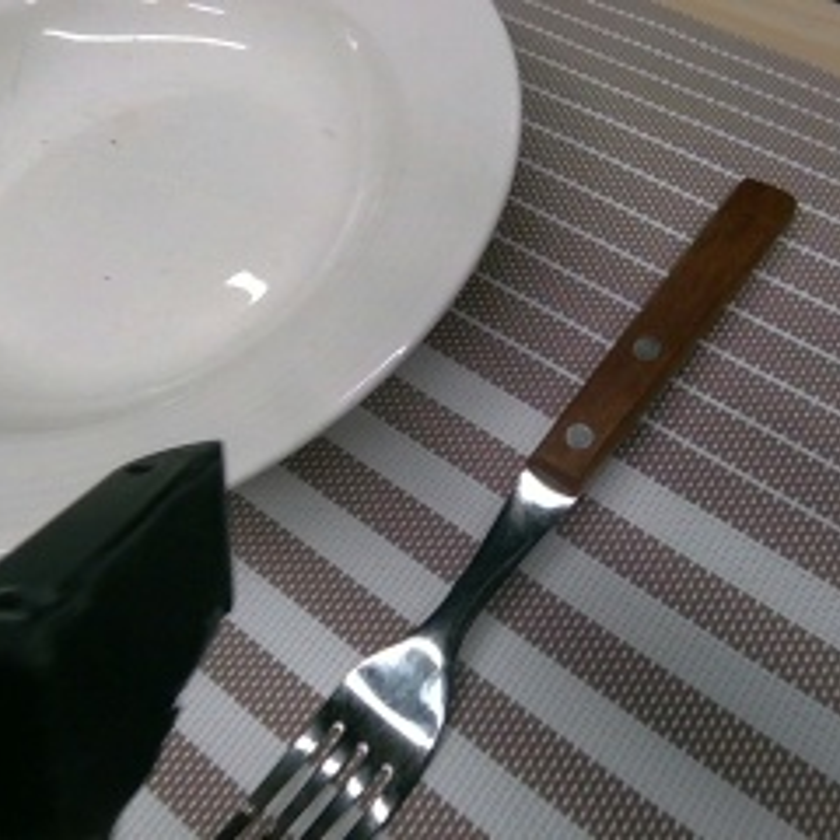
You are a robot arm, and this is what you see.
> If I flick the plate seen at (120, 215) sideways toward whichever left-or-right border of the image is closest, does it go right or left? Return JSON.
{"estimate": "left"}
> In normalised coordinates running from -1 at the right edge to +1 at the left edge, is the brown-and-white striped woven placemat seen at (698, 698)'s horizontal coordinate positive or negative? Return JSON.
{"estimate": "negative"}
